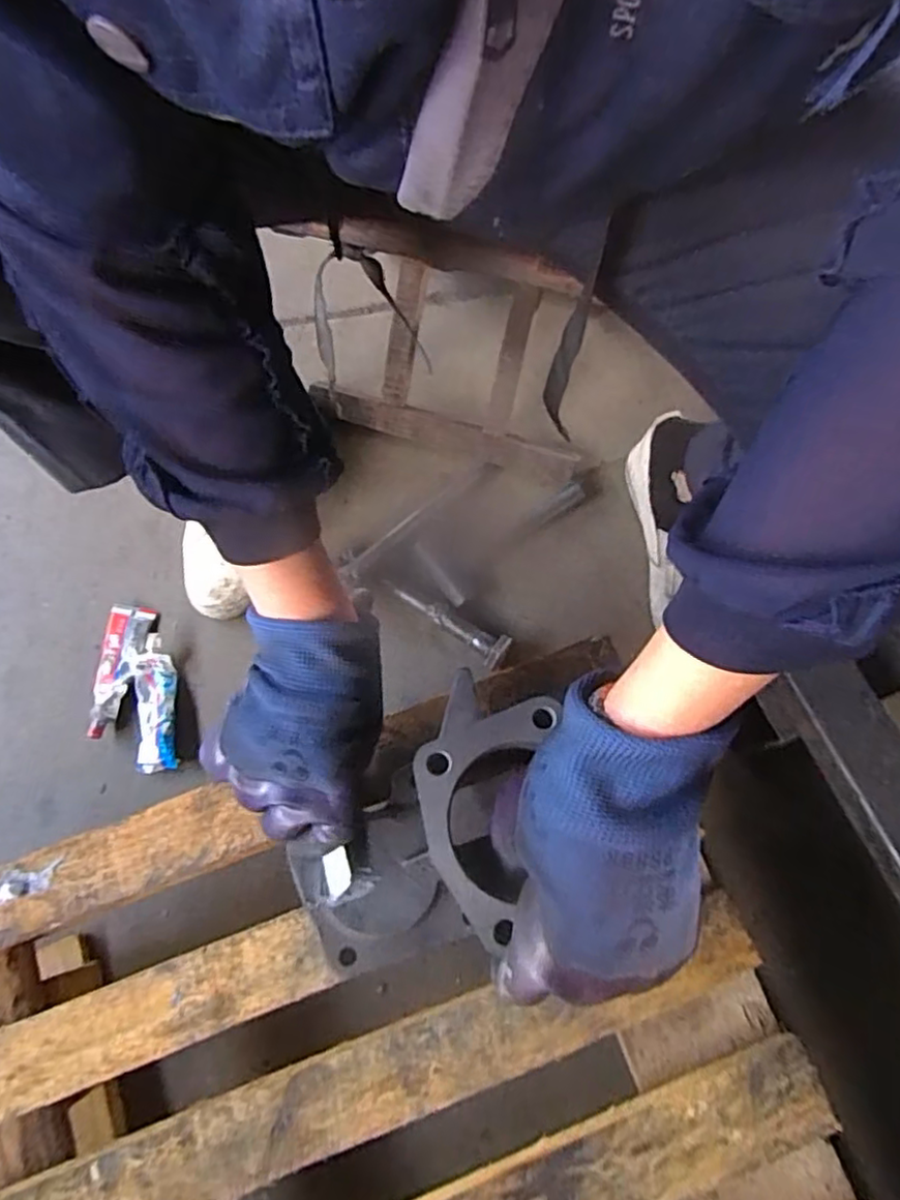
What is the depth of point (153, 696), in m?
0.580
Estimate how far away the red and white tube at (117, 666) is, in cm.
60.7
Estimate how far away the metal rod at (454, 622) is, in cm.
59.7
